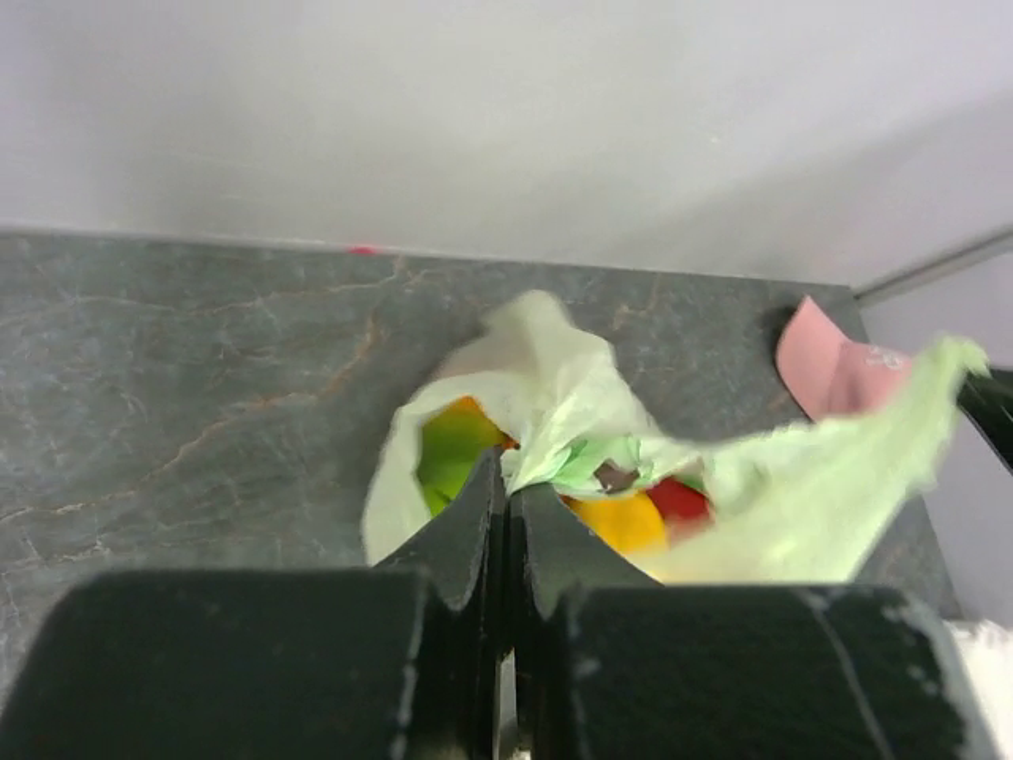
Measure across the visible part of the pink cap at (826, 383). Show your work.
True size ≈ 10.3 cm
Opposite edges: (808, 414), (852, 343)
Apparent size = √((852 - 808)² + (414 - 343)²) = 84 px
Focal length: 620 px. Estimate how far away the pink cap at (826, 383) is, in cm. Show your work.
Depth = focal length × true size / apparent size = 620 × 10.3 / 84 = 76.0 cm
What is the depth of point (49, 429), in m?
0.352
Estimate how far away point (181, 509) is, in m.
0.375
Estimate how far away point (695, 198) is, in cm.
54.6
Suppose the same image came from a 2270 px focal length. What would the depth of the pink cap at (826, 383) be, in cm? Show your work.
Depth = focal length × true size / apparent size = 2270 × 10.3 / 84 = 278.3 cm
